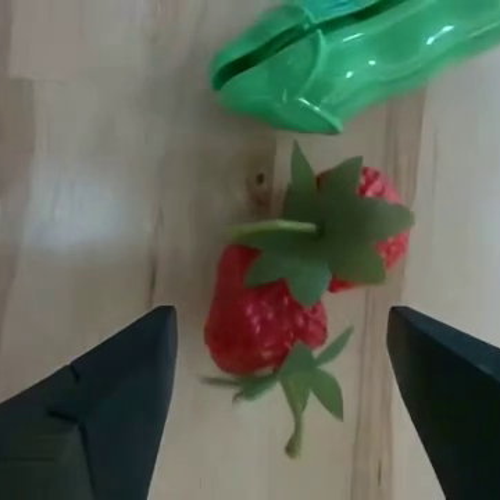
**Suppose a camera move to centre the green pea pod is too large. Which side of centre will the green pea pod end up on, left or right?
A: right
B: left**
B: left

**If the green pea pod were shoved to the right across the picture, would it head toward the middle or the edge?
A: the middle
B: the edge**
B: the edge

